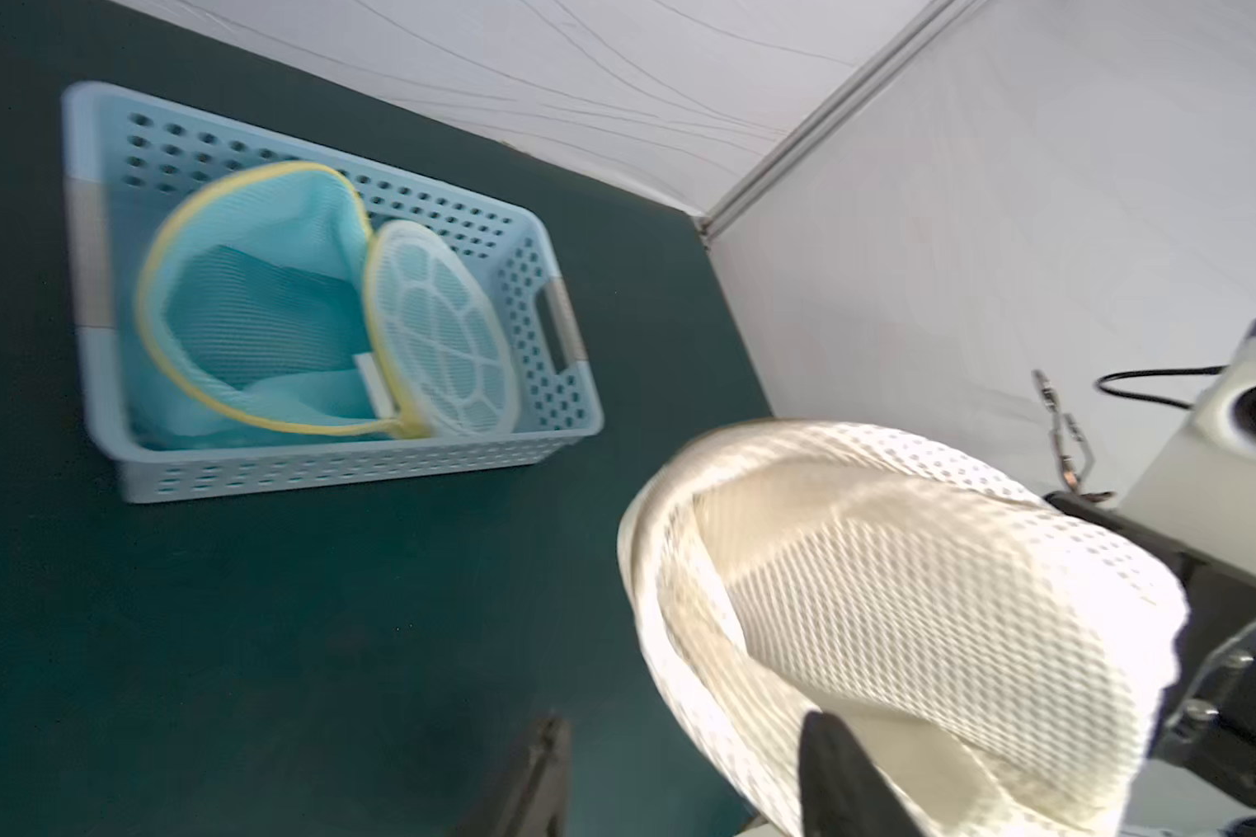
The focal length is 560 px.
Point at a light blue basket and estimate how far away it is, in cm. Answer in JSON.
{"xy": [147, 150], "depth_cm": 32.7}
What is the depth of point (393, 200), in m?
0.430
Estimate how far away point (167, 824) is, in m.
0.268
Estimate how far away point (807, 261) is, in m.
0.867
